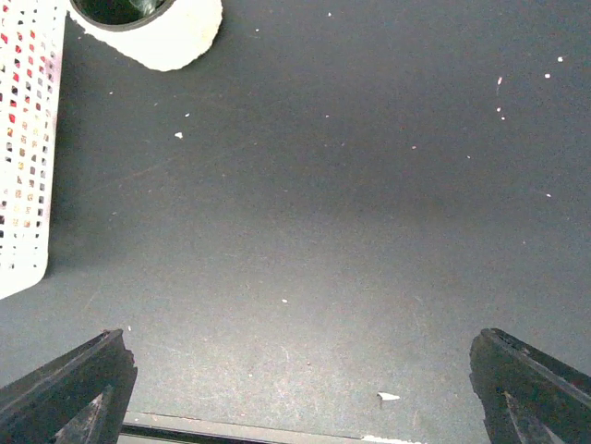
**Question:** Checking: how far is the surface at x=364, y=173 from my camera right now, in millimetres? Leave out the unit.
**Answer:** 266

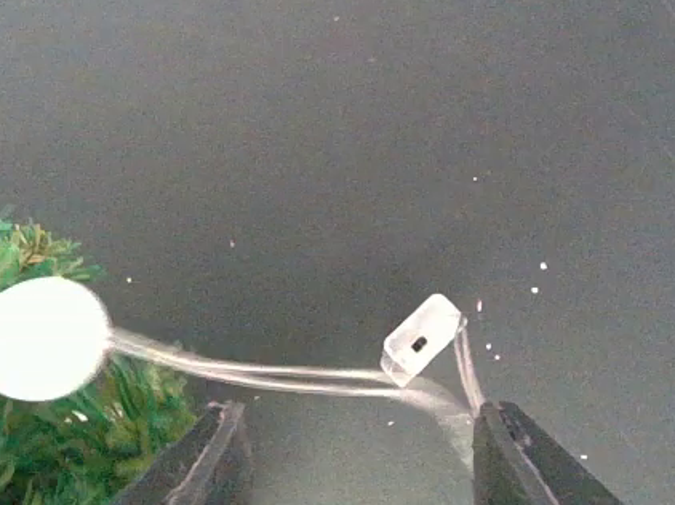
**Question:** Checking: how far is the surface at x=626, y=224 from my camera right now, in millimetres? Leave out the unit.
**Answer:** 335

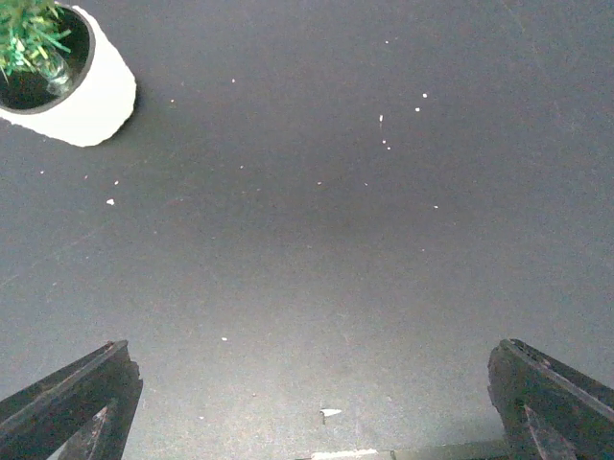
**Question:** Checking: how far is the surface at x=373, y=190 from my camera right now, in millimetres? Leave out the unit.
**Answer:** 300

